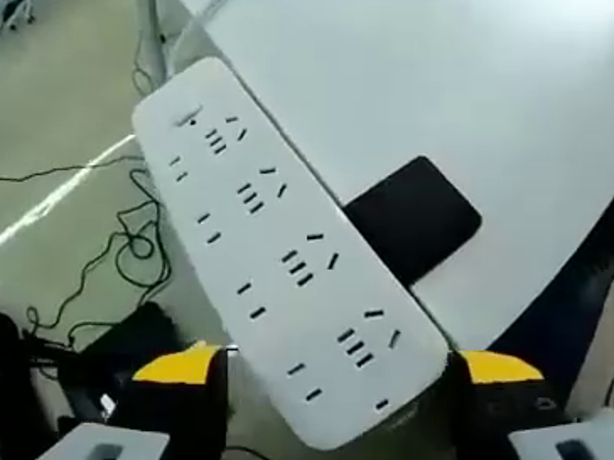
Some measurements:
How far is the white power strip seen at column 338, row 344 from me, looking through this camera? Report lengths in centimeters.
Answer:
13.3 cm.
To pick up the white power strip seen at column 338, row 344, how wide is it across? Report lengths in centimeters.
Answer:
7.2 cm.
